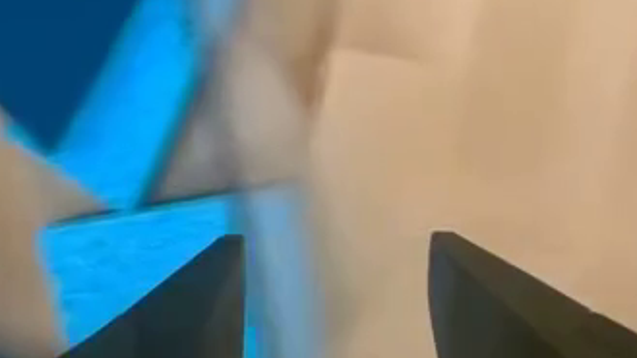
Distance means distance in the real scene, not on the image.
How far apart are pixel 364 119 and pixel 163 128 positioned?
2.82 inches

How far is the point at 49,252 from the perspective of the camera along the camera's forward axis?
0.805ft

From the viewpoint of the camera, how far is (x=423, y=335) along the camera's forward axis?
0.228m

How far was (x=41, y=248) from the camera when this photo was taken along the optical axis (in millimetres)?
246

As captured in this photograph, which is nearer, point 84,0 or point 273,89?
point 84,0

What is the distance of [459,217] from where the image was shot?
216mm

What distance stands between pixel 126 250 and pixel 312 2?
11.6cm

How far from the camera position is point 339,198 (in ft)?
0.742

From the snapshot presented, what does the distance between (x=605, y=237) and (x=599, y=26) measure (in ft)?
0.217

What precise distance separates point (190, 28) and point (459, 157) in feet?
0.333

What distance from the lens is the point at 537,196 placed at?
0.682 feet

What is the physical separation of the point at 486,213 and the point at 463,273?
5.08 inches

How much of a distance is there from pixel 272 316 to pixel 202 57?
0.327 feet

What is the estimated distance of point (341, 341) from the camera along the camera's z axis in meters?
0.237

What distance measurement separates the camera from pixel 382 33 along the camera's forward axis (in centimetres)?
21.0

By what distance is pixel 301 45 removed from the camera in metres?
0.218

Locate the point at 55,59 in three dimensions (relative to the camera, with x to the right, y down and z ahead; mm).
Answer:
(-90, -41, 206)

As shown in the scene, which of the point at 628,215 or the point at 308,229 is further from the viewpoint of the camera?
the point at 308,229

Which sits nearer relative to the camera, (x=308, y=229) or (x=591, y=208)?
(x=591, y=208)

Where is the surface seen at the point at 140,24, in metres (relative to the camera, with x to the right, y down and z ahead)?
(-0.060, -0.052, 0.206)

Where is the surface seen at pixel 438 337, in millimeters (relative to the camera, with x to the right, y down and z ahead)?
(19, 25, 102)
